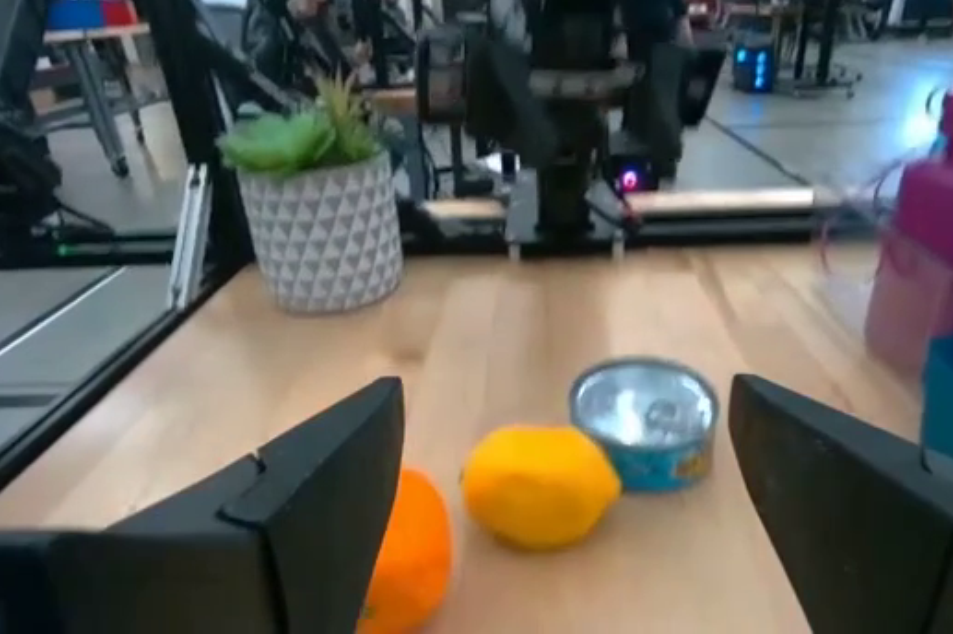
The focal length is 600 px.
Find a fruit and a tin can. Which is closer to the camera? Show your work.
Fruit: pixel (542, 487), depth ≈ 27.8 cm
Tin can: pixel (644, 406), depth ≈ 34.4 cm
Compare the depths: 27.8 < 34.4
Closer to the camera: fruit
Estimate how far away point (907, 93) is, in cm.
516.4
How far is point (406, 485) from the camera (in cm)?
25.3
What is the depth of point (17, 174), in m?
0.631
